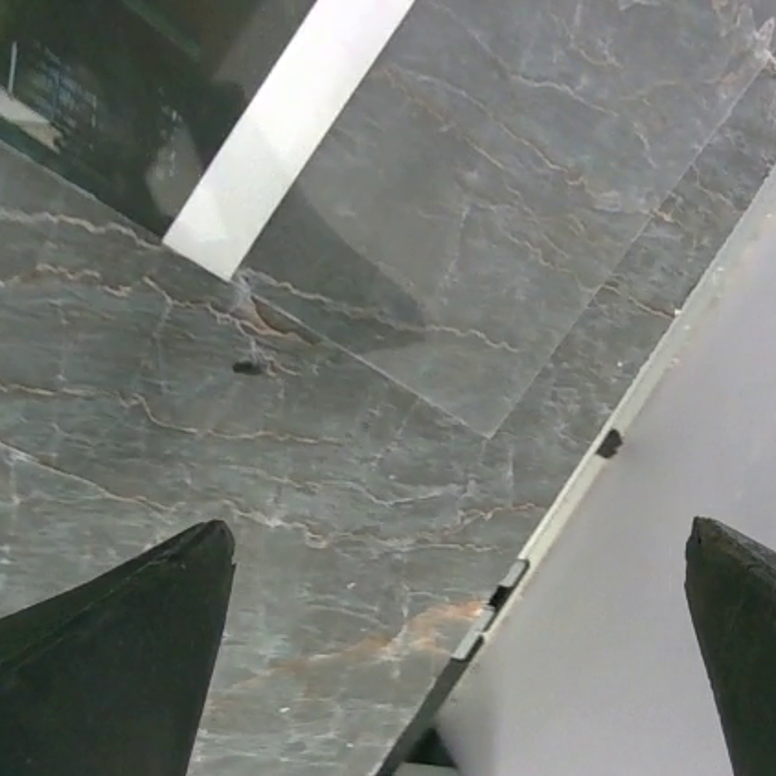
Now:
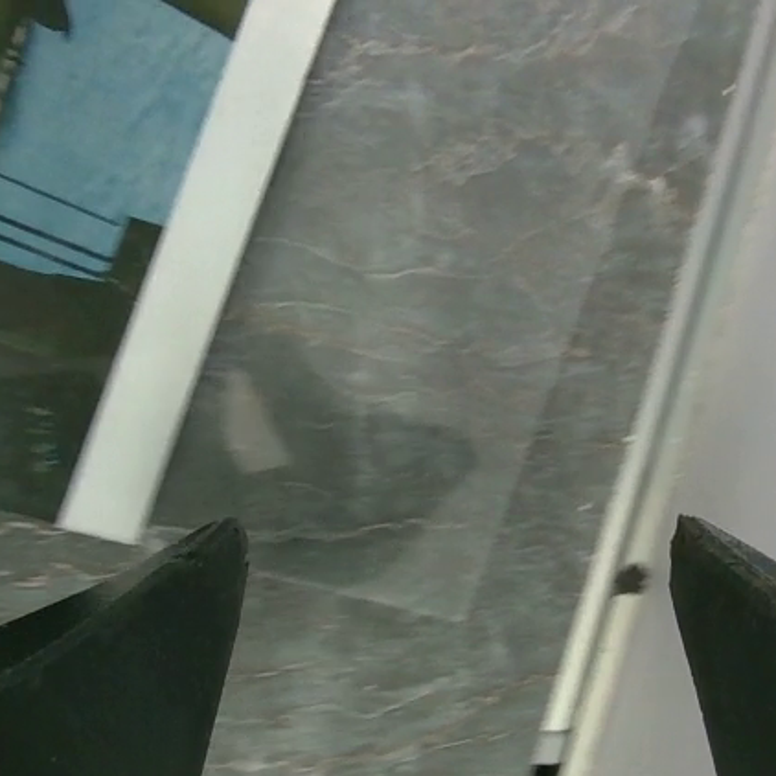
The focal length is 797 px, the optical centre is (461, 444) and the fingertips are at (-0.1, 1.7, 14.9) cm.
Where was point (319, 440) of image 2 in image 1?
[419, 228]
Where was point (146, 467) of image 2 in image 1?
[257, 207]
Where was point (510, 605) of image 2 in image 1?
[530, 435]
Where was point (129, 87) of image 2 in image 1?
out of view
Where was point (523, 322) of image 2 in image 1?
[629, 171]
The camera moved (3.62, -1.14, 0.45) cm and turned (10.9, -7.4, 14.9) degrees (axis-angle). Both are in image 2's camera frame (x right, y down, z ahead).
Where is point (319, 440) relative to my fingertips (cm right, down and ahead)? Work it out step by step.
Same point in image 1: (419, 228)
Lens distortion: small
Without the rotation = (419, 228) rotated by (-10.9, 7.4, -14.9) degrees = (488, 388)
Shift in x = 488 − 319 = 169 px
Pixels from centre = 488 − 461 = 27 px
Depth = (focal length × move right − pixels from centre × move ahead) ÷ shift = (797 × 3.62 − 27 × 0.45) ÷ 169 = (2885.14 − 12.15) ÷ 169 = 2872.99 ÷ 169 = 17.0 cm
Right of the camera = (x − centre x) × depth ÷ focal length = (319 − 461) × 17.0 ÷ 797 = -3.0 cm
Down from the camera = (y − centre y) × depth ÷ focal length = (440 − 444) × 17.0 ÷ 797 = -0.1 cm
Offset = (right, down, depth) − fingertips = (-3.0, -0.1, 17.0) − (-0.1, 1.7, 14.9) = (-2.9, -1.8, 2.1) cm
Is that point where the fingertips would close? no
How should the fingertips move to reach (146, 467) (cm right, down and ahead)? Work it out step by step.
Same point in image 1: (257, 207)
Lens distortion: small
Without the rotation = (257, 207) rotated by (-10.9, 7.4, -14.9) degrees = (336, 411)
Shift in x = 336 − 146 = 190 px
Pixels from centre = 336 − 461 = -125 px
Depth = (focal length × move right − pixels from centre × move ahead) ÷ shift = (797 × 3.62 − (-125) × 0.45) ÷ 190 = (2885.14 − (-56.25)) ÷ 190 = 2941.39 ÷ 190 = 15.5 cm
Right of the camera = (x − centre x) × depth ÷ focal length = (146 − 461) × 15.5 ÷ 797 = -6.1 cm
Down from the camera = (y − centre y) × depth ÷ focal length = (467 − 444) × 15.5 ÷ 797 = 0.4 cm
Offset = (right, down, depth) − fingertips = (-6.1, 0.4, 15.5) − (-0.1, 1.7, 14.9) = (-6.0, -1.3, 0.6) cm
Is that point where the fingertips would close? no
